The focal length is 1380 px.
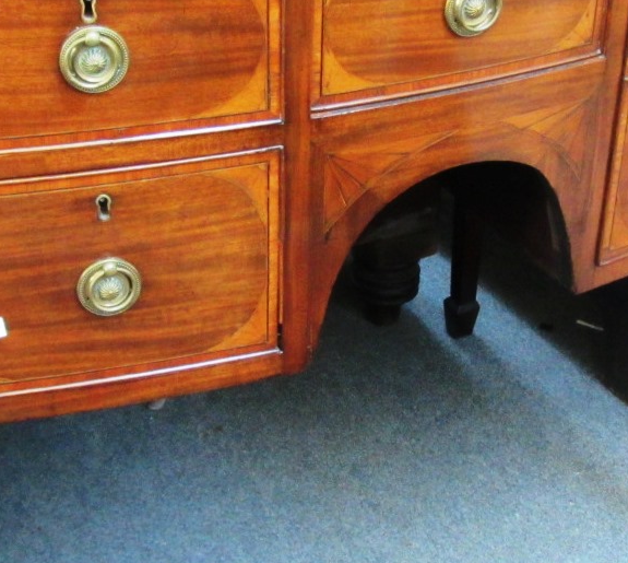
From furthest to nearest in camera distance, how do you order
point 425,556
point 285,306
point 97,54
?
point 425,556
point 285,306
point 97,54

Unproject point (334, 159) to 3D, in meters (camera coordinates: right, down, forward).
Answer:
(0.02, -0.10, 1.11)

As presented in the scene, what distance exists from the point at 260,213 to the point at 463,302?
98 centimetres

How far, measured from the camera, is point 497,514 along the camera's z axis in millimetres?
1731

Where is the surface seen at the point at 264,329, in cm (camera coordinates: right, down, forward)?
(-4, 4, 117)

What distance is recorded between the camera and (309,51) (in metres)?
1.06

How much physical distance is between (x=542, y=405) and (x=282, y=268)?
88cm

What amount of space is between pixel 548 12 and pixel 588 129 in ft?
0.43

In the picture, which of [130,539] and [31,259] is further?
[130,539]

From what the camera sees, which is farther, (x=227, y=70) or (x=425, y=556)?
(x=425, y=556)

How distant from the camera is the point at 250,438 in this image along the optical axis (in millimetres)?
1846

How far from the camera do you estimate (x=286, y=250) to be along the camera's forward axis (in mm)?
1137

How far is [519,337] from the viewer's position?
2075 millimetres

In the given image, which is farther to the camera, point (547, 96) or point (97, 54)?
point (547, 96)

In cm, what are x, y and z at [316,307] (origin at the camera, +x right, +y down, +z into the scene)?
(0, 2, 119)

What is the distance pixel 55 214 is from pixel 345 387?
967 mm

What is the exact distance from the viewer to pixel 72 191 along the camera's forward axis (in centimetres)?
103

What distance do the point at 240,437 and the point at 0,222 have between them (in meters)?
0.88

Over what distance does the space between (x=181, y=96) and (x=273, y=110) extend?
77 millimetres

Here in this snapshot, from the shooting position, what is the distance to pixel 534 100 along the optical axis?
1191mm

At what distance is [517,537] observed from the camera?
5.56ft

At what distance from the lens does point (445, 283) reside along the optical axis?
7.22 ft

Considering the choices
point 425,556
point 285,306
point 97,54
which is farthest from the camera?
point 425,556
